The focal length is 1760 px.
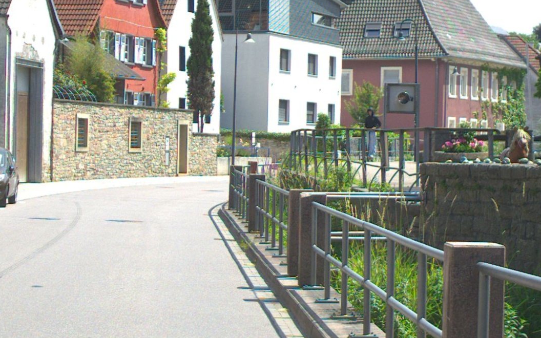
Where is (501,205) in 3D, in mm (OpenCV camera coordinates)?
(2618, 413, 19997)

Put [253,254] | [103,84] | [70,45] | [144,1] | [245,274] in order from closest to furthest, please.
[245,274], [253,254], [70,45], [103,84], [144,1]

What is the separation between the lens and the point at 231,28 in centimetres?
7927

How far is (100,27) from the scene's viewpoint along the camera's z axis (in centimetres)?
7267

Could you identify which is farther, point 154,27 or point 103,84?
point 154,27

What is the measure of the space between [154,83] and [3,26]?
21.6m

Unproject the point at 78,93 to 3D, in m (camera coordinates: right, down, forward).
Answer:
(-7.72, -3.00, 70.26)

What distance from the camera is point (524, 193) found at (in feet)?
64.1

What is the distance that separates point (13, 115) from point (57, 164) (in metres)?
4.83

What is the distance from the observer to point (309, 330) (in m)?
17.4

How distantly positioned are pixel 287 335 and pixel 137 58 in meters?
59.9

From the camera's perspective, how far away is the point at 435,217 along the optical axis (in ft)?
72.0

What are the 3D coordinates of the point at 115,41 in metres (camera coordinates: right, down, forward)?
(-6.06, -4.96, 68.54)

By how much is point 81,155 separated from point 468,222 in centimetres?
4425

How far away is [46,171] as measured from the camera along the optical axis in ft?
201

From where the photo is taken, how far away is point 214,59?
79256mm

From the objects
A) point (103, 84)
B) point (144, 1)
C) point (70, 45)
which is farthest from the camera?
point (144, 1)

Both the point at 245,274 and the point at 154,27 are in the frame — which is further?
the point at 154,27

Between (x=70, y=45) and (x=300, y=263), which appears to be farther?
(x=70, y=45)

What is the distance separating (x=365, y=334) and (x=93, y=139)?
163 feet

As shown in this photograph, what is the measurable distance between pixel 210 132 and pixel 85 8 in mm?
8088

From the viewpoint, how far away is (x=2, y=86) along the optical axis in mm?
56897

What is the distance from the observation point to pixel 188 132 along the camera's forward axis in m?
74.9
